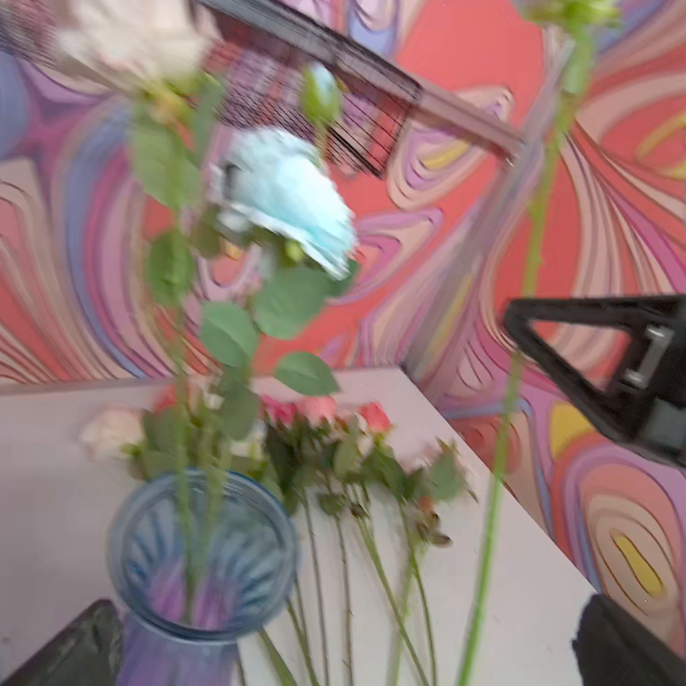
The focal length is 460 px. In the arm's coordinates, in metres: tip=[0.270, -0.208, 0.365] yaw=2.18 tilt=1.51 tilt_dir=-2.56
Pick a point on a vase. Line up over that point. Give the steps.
Vase: at (233, 540)
Where the gripper would land: below the picture
Gap right in the picture ≈ -0.008 m
Gap up in the picture ≈ 0.146 m
Picture right, in the arm's axes = (cos(yaw), sin(yaw)) = (cos(2.18), sin(2.18)) = (-0.572, 0.820)
Picture up, in the arm's axes = (-sin(yaw), cos(yaw)) = (-0.820, -0.572)
Move = gap right × picture right + gap up × picture up = -0.008 × (-0.572, 0.820) + 0.146 × (-0.820, -0.572) = (-0.115, -0.090) m
Goal = tip + move = (0.270, -0.208) + (-0.115, -0.090) = (0.155, -0.298) m
Distance to move = √((-0.115)² + (-0.090)²) = 0.146 m
Already lined up (within 0.02 m)? 0.146 ≥ 0.02, so no
